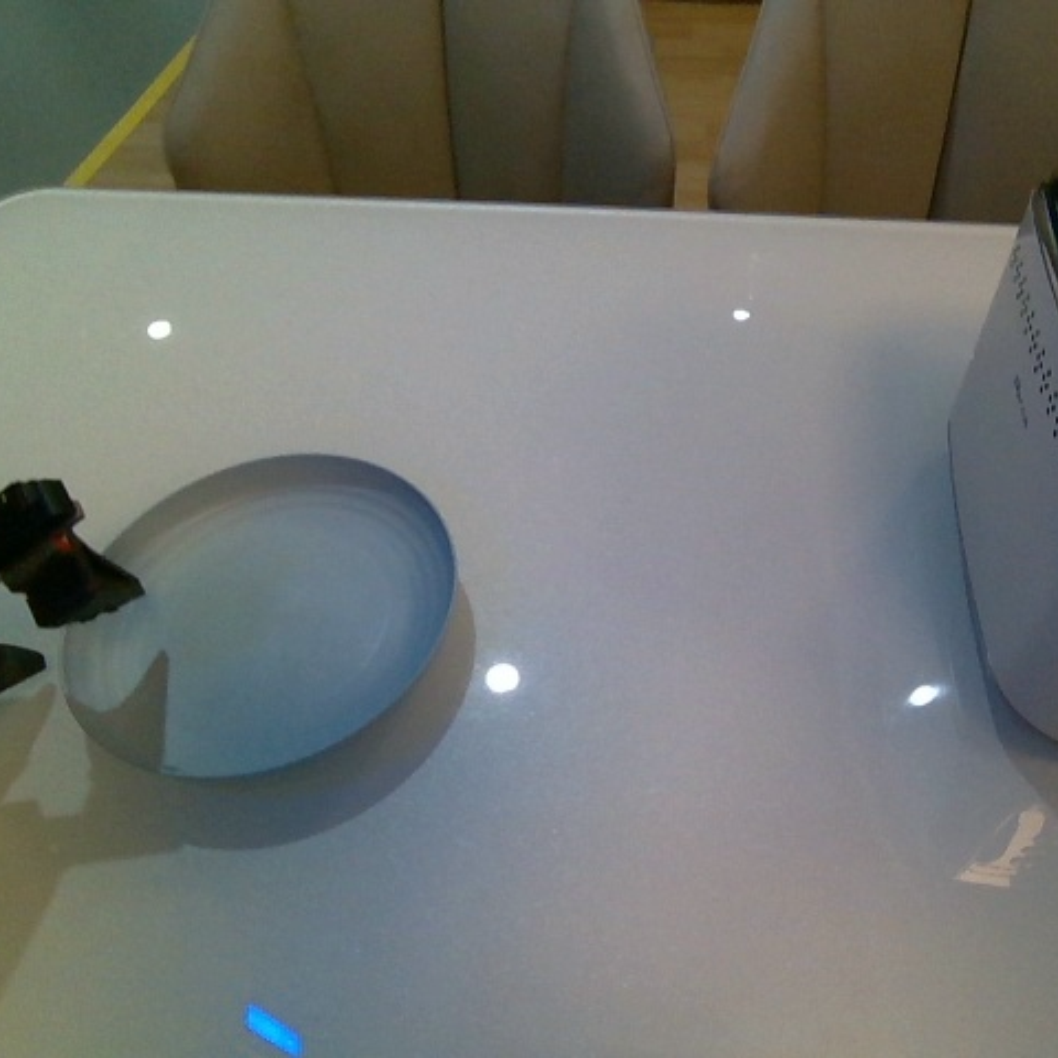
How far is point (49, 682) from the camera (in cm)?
43.8
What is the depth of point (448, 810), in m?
0.427
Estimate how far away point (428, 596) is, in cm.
47.4
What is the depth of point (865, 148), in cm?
81.0
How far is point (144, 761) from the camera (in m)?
0.417
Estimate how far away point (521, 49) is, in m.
0.829
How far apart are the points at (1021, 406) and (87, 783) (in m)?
0.491
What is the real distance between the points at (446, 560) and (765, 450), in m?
0.220
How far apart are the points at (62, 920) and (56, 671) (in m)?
0.118
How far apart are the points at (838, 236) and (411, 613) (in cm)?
55.6
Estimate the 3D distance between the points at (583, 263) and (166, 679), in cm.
43.2
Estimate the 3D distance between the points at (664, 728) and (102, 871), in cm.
27.5
